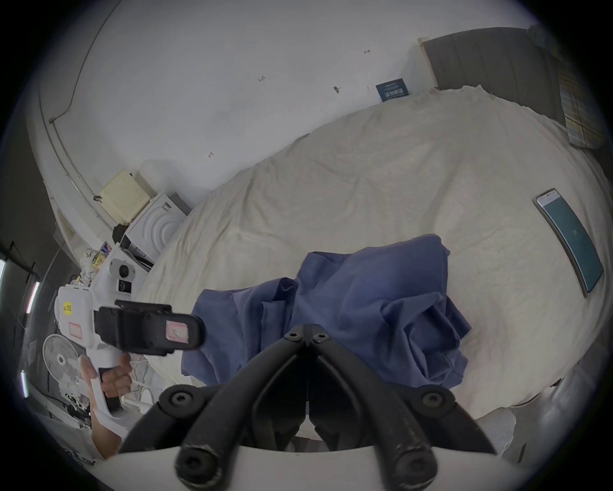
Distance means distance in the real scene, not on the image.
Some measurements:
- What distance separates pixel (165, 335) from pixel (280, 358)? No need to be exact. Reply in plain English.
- Roughly 125 mm.
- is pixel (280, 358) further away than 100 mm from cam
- no
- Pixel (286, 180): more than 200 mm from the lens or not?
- yes
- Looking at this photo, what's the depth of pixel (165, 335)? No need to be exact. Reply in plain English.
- Around 114 mm.
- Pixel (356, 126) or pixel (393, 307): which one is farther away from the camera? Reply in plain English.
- pixel (356, 126)
